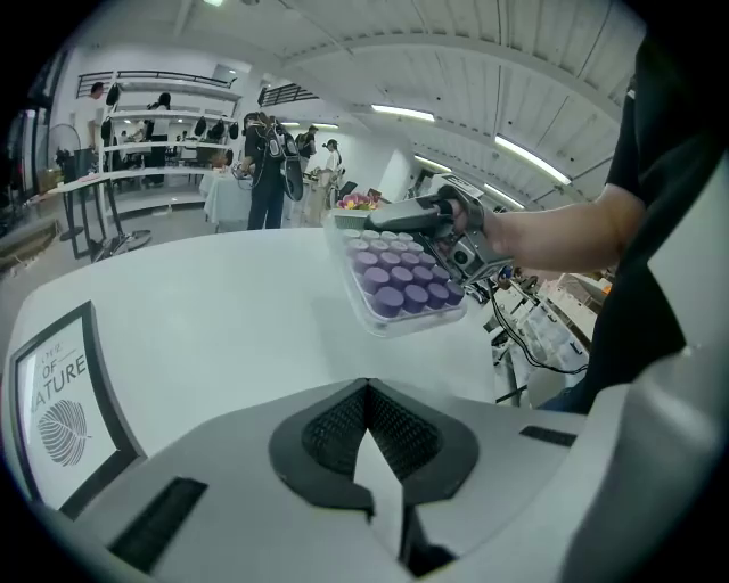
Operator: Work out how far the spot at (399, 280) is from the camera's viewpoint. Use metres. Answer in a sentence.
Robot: The spot at (399, 280) sits about 0.12 m away.
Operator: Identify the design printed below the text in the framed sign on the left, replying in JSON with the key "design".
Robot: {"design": "leaf"}
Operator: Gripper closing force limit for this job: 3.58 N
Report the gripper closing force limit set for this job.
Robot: The gripper closing force limit for this job is 3.58 N.
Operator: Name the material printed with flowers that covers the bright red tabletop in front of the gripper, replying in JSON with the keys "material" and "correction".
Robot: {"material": null, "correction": "The tabletop in front of the gripper is plain white, not bright red, and no flower-printed covering is on it."}
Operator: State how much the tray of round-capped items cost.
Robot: The photo doesn't show a price, so I can't tell how much the tray cost.
